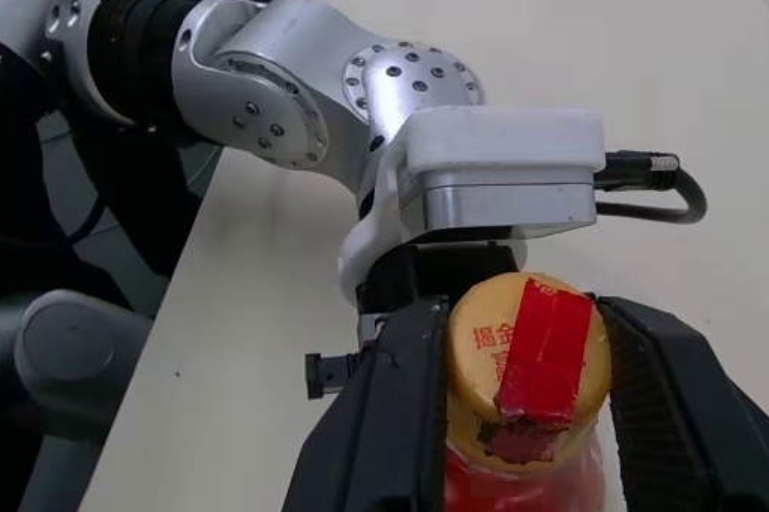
### What would you say the width of the red label located at (546,355) is? No need to be exact.
approximately 11 mm

### Along its longest axis, how long is the red label located at (546,355)? No need to be exact.
approximately 21 mm

### Quick one: depth of the red label located at (546,355)? No need to be exact.
approximately 89 mm

